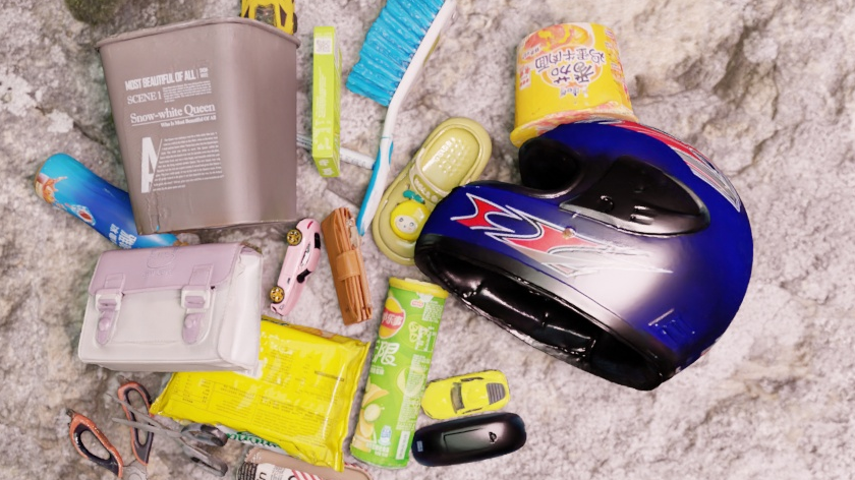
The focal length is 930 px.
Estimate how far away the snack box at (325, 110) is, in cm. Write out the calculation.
Edges: (327, 26), (325, 177)
Actual size parallel to the image plane ~ 17.7 cm
Size in the image = sqrt((327 - 325)**2 + (177 - 26)**2) = 151 px
Distance from the camera = focal length * actual size / size in the image = 930 * 17.7 / 151 = 109.0 cm
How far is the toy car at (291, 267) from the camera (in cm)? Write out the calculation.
Edges: (312, 218), (282, 316)
Actual size parallel to the image plane ~ 12.2 cm
Size in the image = sqrt((312 - 282)**2 + (316 - 218)**2) = 102 px
Distance from the camera = focal length * actual size / size in the image = 930 * 12.2 / 102 = 111.2 cm
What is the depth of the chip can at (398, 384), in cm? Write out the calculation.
Edges: (419, 280), (374, 465)
Actual size parallel to the image plane ~ 22.1 cm
Size in the image = sqrt((419 - 374)**2 + (465 - 280)**2) = 190 px
Distance from the camera = focal length * actual size / size in the image = 930 * 22.1 / 190 = 108.2 cm
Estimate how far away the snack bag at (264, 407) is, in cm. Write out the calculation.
Edges: (166, 383), (349, 428)
Actual size parallel to the image plane ~ 22.2 cm
Size in the image = sqrt((349 - 166)**2 + (428 - 383)**2) = 188 px
Distance from the camera = focal length * actual size / size in the image = 930 * 22.2 / 188 = 109.8 cm
